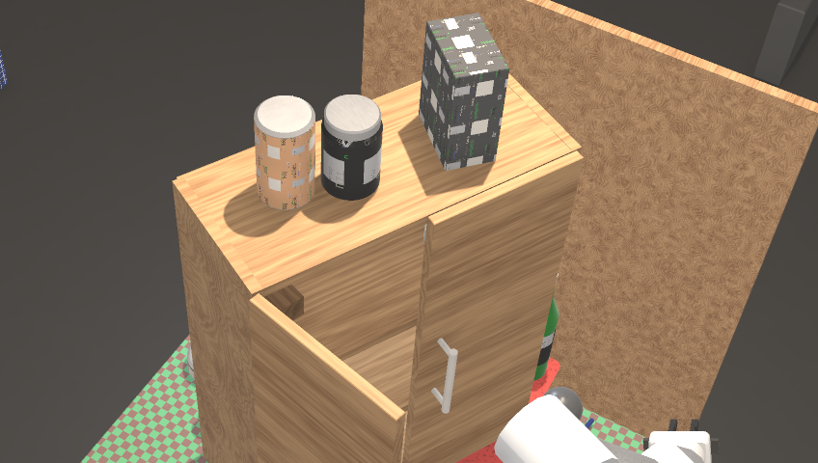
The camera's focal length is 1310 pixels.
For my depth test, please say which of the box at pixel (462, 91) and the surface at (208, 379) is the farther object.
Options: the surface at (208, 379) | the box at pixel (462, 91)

the surface at (208, 379)

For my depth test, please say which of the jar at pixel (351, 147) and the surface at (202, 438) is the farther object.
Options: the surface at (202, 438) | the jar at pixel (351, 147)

the surface at (202, 438)

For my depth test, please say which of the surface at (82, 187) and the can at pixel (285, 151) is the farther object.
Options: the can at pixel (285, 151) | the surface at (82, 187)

the surface at (82, 187)

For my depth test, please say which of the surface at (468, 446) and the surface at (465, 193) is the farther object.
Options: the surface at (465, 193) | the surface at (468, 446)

the surface at (468, 446)

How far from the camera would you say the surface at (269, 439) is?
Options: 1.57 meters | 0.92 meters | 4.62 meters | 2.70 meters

1.57 meters

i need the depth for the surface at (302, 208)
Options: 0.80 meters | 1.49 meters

1.49 meters

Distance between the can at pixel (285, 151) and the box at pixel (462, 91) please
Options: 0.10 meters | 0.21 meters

0.21 meters

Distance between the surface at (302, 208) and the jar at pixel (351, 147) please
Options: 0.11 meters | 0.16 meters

0.11 meters

